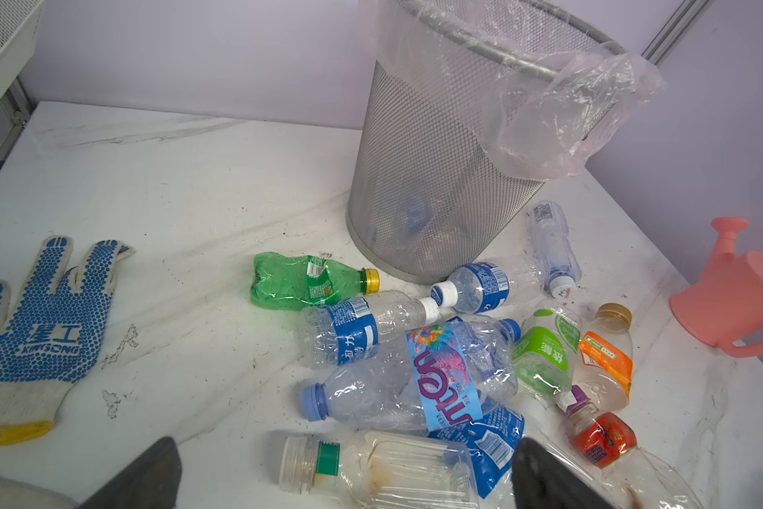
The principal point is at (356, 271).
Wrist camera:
<question>Tell me the x, y, z offset in cm from the gripper's fingertips to the bottle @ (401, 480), along camera axes x right, y down, z forward.</question>
<answer>4.5, 11.3, 18.0</answer>
<question>Work out the vector from the gripper's fingertips to the blue-dotted work glove, giving x, y, z in cm along the camera axes x right, y down, z forward.</question>
<answer>-30.2, 2.5, 21.2</answer>
